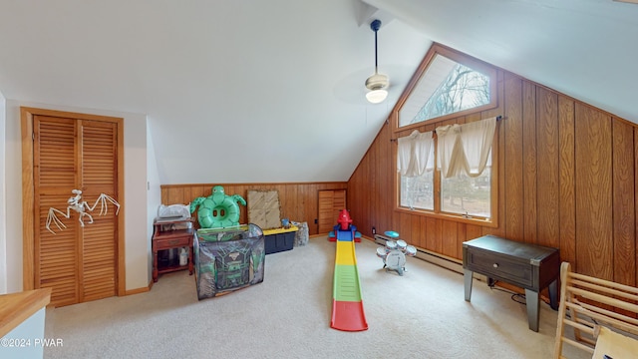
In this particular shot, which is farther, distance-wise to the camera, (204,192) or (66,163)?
(204,192)

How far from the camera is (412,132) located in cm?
350

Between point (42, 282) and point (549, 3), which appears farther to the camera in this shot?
point (42, 282)

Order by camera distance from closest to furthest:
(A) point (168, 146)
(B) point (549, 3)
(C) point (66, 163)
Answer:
(B) point (549, 3), (C) point (66, 163), (A) point (168, 146)

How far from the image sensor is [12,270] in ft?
6.60

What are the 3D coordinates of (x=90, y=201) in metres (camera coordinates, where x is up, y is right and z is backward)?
(-0.24, -2.44, -2.31)

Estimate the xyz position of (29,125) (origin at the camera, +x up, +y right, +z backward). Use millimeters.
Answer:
(517, -2755, -2062)

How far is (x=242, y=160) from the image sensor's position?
3639 millimetres

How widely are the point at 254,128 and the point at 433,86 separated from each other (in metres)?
2.75

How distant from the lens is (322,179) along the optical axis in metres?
4.84

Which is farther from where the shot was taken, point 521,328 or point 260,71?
point 260,71

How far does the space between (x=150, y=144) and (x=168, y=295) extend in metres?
1.85

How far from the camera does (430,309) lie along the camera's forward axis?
7.01ft

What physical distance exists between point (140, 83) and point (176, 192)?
1.90 metres

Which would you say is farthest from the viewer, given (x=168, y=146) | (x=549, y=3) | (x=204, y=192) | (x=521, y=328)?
(x=204, y=192)

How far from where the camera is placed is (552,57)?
1.30 m

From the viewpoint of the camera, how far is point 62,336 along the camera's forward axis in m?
1.79

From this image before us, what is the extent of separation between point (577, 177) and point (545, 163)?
0.26 m

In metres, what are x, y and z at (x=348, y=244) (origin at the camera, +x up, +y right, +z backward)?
(-1.18, 0.53, -3.92)

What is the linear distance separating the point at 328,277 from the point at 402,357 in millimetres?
1371

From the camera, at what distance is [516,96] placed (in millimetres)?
2373

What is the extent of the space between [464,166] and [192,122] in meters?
3.51

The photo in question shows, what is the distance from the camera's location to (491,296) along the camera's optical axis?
7.67 feet
